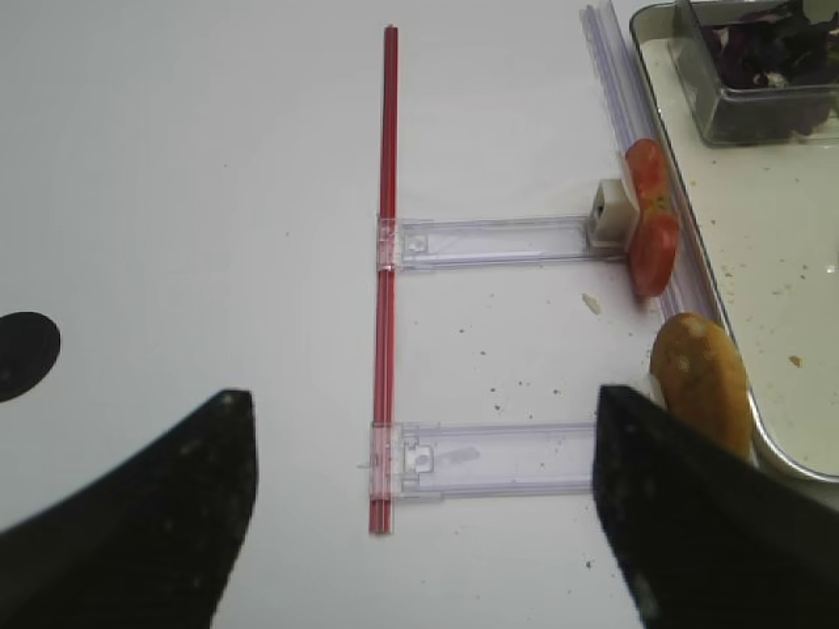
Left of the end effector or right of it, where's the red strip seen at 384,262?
Compared with the jaws, the red strip seen at 384,262 is off to the left.

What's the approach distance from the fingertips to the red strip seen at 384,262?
Measured along the approach axis, the fingertips are short of the red strip seen at 384,262 by 27.6 cm.

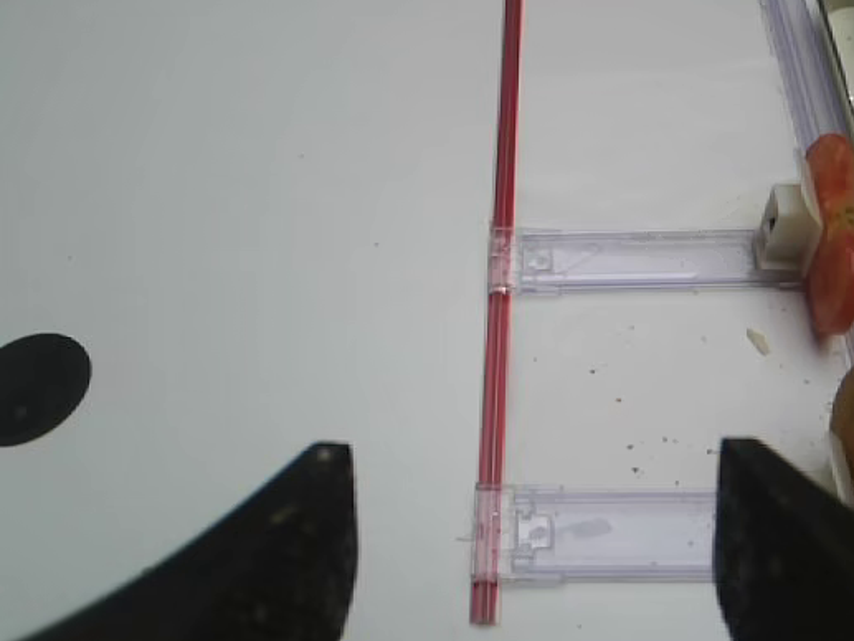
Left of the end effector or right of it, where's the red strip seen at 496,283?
Compared with the jaws, the red strip seen at 496,283 is off to the left.

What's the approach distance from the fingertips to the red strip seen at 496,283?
Measured along the approach axis, the fingertips are short of the red strip seen at 496,283 by 27.6 cm.

